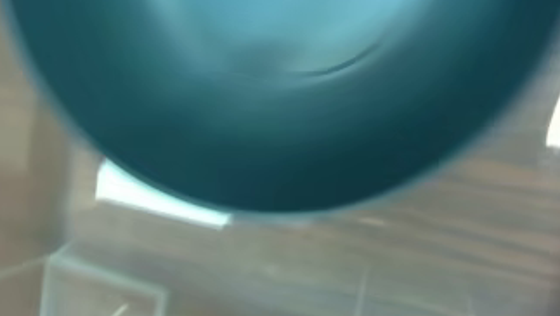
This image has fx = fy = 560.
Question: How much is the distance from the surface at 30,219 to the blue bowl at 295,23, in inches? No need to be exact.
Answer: Best guess: 7 in.

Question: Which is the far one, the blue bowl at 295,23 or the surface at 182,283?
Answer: I'd go with the surface at 182,283.

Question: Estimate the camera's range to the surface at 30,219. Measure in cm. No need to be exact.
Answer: Depth: 30 cm.

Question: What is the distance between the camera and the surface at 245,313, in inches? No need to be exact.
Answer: 11 in.

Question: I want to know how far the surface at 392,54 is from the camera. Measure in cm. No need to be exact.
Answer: Its depth is about 22 cm.

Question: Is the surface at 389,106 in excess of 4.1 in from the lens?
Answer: yep

